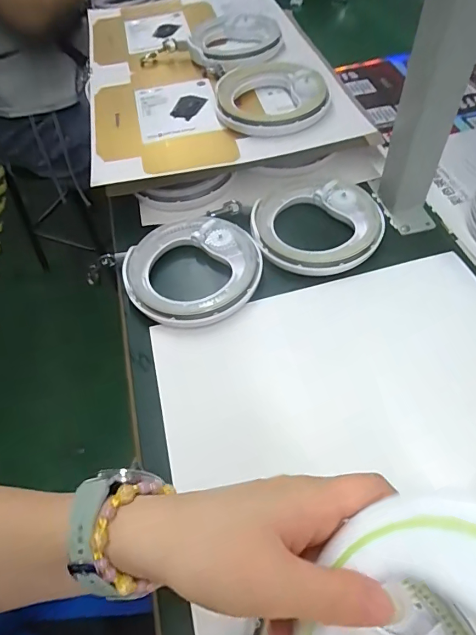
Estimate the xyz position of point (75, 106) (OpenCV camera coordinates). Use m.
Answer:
(-0.369, -0.480, 0.954)

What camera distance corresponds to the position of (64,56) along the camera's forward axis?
89.3 centimetres

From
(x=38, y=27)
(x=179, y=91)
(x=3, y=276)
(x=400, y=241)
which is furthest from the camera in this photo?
(x=3, y=276)

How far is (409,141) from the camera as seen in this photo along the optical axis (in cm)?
38.9

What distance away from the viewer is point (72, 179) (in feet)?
3.549

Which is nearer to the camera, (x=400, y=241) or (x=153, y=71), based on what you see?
(x=400, y=241)

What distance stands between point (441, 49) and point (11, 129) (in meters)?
0.978

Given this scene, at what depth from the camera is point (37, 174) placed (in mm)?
1109

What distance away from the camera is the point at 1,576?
23.5 cm

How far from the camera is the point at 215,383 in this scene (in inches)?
14.68

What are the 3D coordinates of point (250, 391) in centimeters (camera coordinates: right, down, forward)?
(1.1, 6.5, 36.8)

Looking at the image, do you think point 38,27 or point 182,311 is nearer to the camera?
point 182,311

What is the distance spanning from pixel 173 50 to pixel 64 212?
997 millimetres

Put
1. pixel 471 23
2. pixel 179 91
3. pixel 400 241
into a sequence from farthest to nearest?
1. pixel 179 91
2. pixel 400 241
3. pixel 471 23

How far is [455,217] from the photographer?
0.459 meters

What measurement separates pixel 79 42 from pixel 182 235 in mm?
747

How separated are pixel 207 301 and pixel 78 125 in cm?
82.4

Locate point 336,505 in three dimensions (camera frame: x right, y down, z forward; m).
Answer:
(0.044, 0.083, 0.186)

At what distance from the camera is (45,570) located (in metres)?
0.222

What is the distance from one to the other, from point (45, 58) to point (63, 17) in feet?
0.278

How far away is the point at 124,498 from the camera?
20.3 centimetres

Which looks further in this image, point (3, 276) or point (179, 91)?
point (3, 276)
